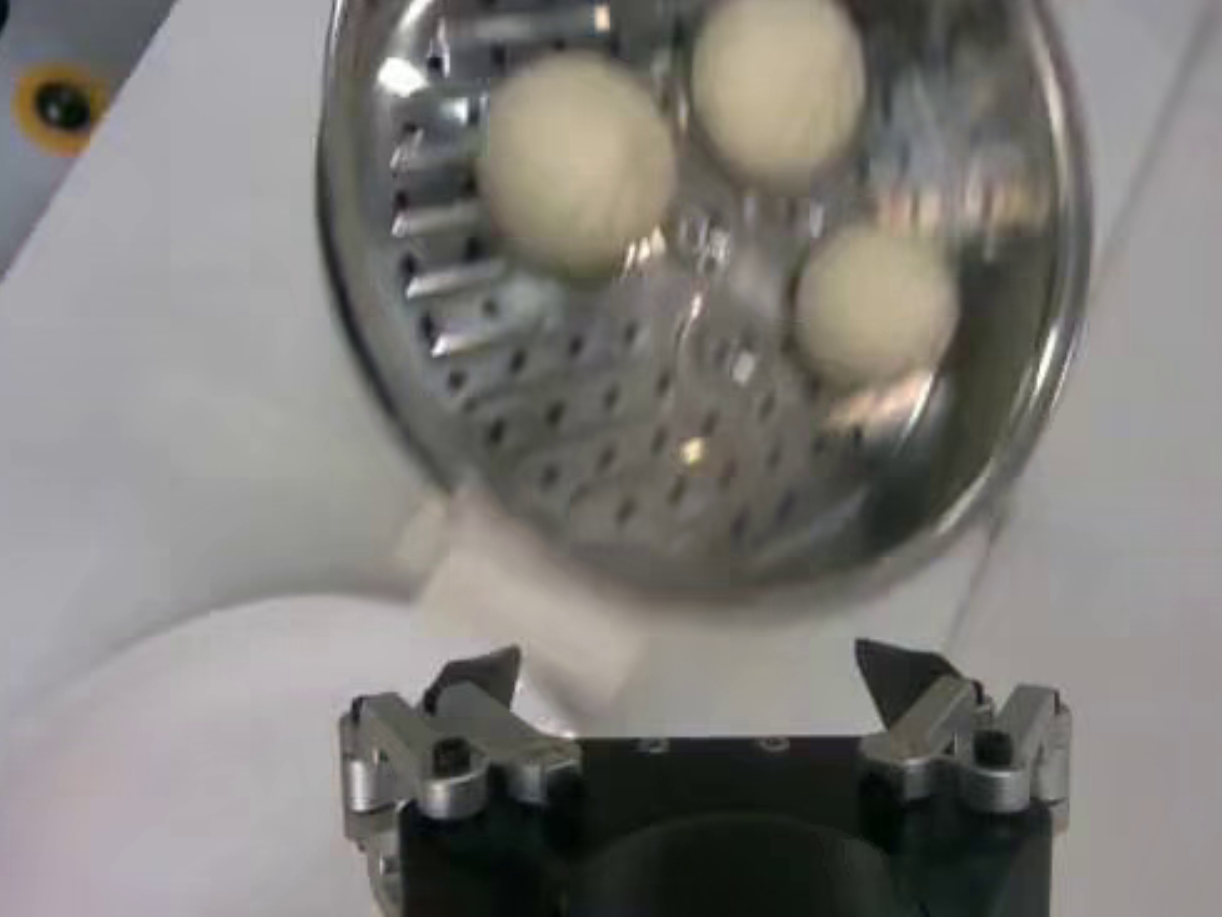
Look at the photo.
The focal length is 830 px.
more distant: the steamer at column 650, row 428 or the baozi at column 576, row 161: the steamer
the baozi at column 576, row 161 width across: 6.9 cm
